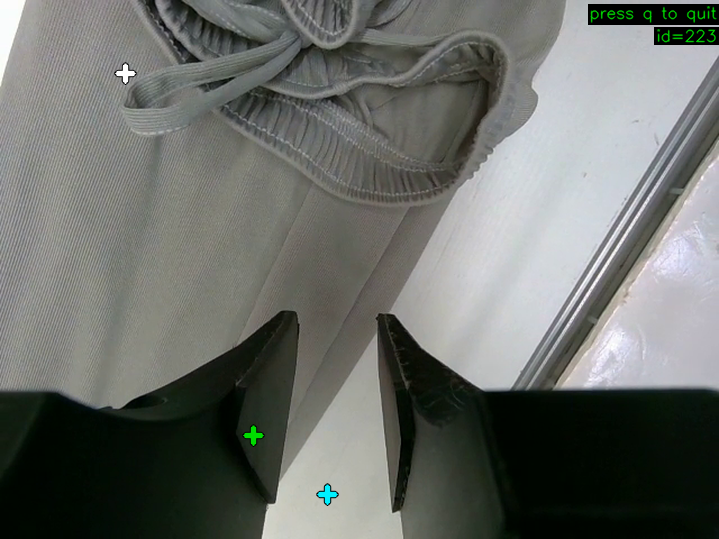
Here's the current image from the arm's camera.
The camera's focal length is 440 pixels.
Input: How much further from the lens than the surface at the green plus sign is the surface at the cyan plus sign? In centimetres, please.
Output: ~19.1 centimeters.
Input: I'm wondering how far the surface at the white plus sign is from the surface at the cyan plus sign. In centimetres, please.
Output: ~26.2 centimeters.
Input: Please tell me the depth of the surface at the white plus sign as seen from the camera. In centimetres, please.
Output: ~17.4 centimeters.
